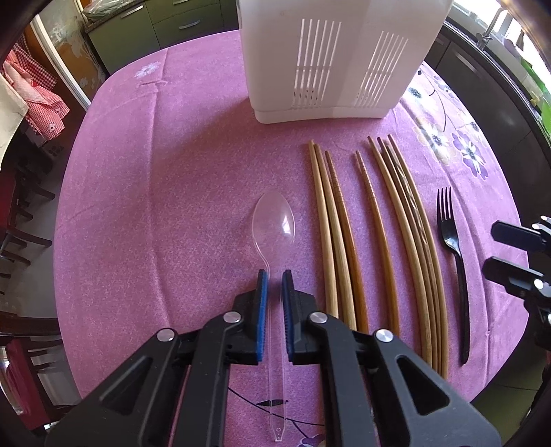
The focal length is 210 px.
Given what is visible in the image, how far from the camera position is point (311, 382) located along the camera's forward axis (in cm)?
10.9

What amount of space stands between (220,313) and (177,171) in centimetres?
11.0

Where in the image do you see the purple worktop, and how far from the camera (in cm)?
[155,206], 14.3 cm

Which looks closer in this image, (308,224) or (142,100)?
(308,224)

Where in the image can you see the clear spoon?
[274,220]

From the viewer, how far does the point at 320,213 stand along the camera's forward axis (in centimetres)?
13.9

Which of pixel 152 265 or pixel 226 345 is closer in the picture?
pixel 226 345

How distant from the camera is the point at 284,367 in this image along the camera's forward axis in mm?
113

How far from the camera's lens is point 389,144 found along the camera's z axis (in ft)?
0.527

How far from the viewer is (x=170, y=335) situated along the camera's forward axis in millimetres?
64

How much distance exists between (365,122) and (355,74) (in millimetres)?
61

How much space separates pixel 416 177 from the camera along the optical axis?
0.153 meters

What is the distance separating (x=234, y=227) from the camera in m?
0.139

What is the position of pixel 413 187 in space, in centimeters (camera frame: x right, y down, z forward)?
(11.5, -3.1, 14.5)

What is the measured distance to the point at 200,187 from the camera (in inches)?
5.78

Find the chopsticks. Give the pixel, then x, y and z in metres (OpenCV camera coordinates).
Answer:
[383, 243], at (0.076, 0.013, 0.133)

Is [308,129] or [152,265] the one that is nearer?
[152,265]

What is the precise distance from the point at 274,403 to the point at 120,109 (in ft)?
1.091

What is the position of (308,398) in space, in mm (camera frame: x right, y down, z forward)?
(23, 116, 105)

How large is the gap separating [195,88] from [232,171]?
4.94 inches
